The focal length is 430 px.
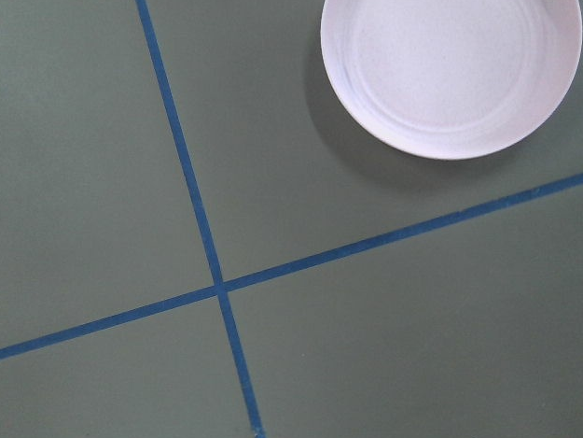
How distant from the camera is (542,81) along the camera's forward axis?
1.260ft

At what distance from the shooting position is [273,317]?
0.408m

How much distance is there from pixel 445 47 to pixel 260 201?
0.737 feet

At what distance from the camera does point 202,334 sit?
41.2 centimetres

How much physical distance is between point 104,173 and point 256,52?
0.192 m

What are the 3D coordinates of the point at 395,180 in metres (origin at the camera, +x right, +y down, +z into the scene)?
(0.098, -0.036, 0.408)

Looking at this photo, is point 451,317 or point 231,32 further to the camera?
point 231,32

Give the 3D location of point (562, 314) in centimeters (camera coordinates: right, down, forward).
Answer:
(24.5, 8.6, 38.9)

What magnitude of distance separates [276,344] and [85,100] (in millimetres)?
306

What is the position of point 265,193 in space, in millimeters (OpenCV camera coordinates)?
(-25, -24, 416)

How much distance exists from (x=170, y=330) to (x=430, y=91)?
0.332 meters

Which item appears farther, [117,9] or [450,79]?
[117,9]

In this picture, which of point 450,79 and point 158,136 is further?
point 158,136

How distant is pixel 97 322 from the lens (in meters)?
0.420

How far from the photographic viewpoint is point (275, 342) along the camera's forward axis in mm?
406

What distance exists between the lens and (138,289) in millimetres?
419

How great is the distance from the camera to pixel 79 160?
0.432m

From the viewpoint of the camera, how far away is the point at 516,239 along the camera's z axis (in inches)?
15.61

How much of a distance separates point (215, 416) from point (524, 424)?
280 mm

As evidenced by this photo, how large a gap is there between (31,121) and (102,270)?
0.553 ft

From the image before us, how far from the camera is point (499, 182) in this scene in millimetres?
401
